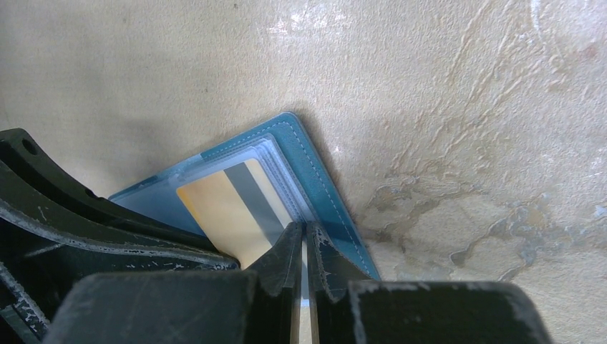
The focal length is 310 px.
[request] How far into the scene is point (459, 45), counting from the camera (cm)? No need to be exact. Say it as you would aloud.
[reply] ten centimetres
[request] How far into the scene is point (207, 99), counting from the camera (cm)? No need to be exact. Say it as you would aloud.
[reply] fifteen centimetres
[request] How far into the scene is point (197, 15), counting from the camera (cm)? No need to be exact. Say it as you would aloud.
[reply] fourteen centimetres
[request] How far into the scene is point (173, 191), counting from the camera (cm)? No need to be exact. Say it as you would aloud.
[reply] eighteen centimetres
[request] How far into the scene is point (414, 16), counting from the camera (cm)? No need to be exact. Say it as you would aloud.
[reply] ten centimetres
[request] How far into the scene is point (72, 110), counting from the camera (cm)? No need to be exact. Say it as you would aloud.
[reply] twenty centimetres
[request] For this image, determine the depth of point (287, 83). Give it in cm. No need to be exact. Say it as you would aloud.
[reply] thirteen centimetres
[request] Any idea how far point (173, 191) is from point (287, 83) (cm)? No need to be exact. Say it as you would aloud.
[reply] nine centimetres
